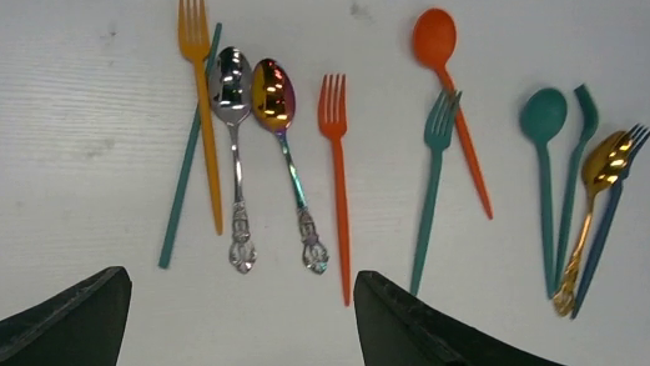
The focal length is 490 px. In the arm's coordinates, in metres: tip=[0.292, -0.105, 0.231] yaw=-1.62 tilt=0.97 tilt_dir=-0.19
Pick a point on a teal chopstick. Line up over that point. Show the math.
Teal chopstick: pixel (177, 206)
Spot straight below the gripper: (192, 267)
Gap right in the picture ~ -0.012 m
Gap up in the picture ~ 0.044 m
Picture right, in the arm's axes = (cos(yaw), sin(yaw)) = (cos(-1.62), sin(-1.62)) = (-0.049, -0.999)
Picture up, in the arm's axes = (-sin(yaw), cos(yaw)) = (0.999, -0.049)
Move = gap right * picture right + gap up * picture up = -0.012 * (-0.049, -0.999) + 0.044 * (0.999, -0.049) = (0.045, 0.010) m
New position = tip + move = (0.292, -0.105) + (0.045, 0.010) = (0.337, -0.095) m
Distance to move = sqrt(0.045**2 + 0.010**2) = 0.046 m
Lined up to begin with (within 0.02 m)? 0.046 >= 0.02, so no
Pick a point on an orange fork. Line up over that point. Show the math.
Orange fork: pixel (194, 29)
Spot straight below the gripper: (192, 267)
Gap right in the picture ~ -0.003 m
Gap up in the picture ~ 0.176 m
Picture right, in the arm's axes = (cos(yaw), sin(yaw)) = (cos(-1.62), sin(-1.62)) = (-0.049, -0.999)
Picture up, in the arm's axes = (-sin(yaw), cos(yaw)) = (0.999, -0.049)
Move = gap right * picture right + gap up * picture up = -0.003 * (-0.049, -0.999) + 0.176 * (0.999, -0.049) = (0.176, -0.006) m
New position = tip + move = (0.292, -0.105) + (0.176, -0.006) = (0.468, -0.111) m
Distance to move = sqrt(0.176**2 + (-0.006)**2) = 0.176 m
Lined up to begin with (within 0.02 m)? 0.176 >= 0.02, so no
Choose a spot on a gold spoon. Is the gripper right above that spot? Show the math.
Gold spoon: pixel (604, 165)
Spot straight below the gripper: (192, 267)
Gap right in the picture ~ 0.338 m
Gap up in the picture ~ 0.086 m
Picture right, in the arm's axes = (cos(yaw), sin(yaw)) = (cos(-1.62), sin(-1.62)) = (-0.049, -0.999)
Picture up, in the arm's axes = (-sin(yaw), cos(yaw)) = (0.999, -0.049)
Move = gap right * picture right + gap up * picture up = 0.338 * (-0.049, -0.999) + 0.086 * (0.999, -0.049) = (0.069, -0.342) m
New position = tip + move = (0.292, -0.105) + (0.069, -0.342) = (0.361, -0.447) m
Distance to move = sqrt(0.069**2 + (-0.342)**2) = 0.349 m
Lined up (within 0.02 m)? 0.349 >= 0.02, so no
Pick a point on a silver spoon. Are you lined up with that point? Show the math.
Silver spoon: pixel (230, 79)
Spot straight below the gripper: (192, 267)
Gap right in the picture ~ 0.022 m
Gap up in the picture ~ 0.133 m
Picture right, in the arm's axes = (cos(yaw), sin(yaw)) = (cos(-1.62), sin(-1.62)) = (-0.049, -0.999)
Picture up, in the arm's axes = (-sin(yaw), cos(yaw)) = (0.999, -0.049)
Move = gap right * picture right + gap up * picture up = 0.022 * (-0.049, -0.999) + 0.133 * (0.999, -0.049) = (0.132, -0.028) m
New position = tip + move = (0.292, -0.105) + (0.132, -0.028) = (0.424, -0.133) m
Distance to move = sqrt(0.132**2 + (-0.028)**2) = 0.135 m
Lined up (within 0.02 m)? 0.135 >= 0.02, so no
